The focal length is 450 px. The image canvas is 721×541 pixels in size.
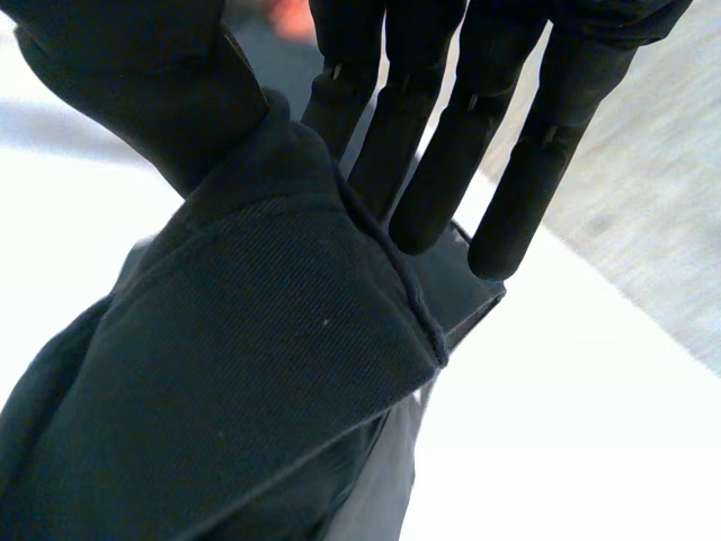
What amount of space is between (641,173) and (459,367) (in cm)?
46.6

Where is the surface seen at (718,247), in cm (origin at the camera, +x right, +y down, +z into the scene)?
(49.6, -2.7, 60.3)

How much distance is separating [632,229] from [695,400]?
252 millimetres

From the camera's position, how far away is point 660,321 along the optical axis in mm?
670

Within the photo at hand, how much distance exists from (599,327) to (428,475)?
384 millimetres

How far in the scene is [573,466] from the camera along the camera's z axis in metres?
0.37

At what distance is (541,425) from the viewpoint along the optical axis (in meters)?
0.39

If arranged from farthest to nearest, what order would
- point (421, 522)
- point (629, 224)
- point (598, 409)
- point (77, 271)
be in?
point (629, 224), point (598, 409), point (77, 271), point (421, 522)

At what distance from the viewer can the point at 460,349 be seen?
0.41m

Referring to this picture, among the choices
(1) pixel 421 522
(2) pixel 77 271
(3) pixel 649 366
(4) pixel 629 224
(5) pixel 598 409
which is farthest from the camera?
(4) pixel 629 224

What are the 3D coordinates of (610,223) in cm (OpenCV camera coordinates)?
(39.3, -6.7, 68.3)

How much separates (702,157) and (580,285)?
9.06 inches

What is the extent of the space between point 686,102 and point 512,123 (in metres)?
0.24

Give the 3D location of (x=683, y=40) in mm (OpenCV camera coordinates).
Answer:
(429, -298, 578)

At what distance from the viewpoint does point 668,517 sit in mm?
381

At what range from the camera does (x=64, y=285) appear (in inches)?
13.06

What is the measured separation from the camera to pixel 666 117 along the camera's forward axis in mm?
607

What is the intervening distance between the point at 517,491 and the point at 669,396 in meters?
0.33

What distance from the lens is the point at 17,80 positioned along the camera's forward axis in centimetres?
43.0

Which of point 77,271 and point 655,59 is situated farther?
point 655,59

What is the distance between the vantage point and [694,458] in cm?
46.0

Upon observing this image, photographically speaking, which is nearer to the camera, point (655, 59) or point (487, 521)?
point (487, 521)

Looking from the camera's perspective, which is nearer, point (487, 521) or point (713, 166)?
point (487, 521)
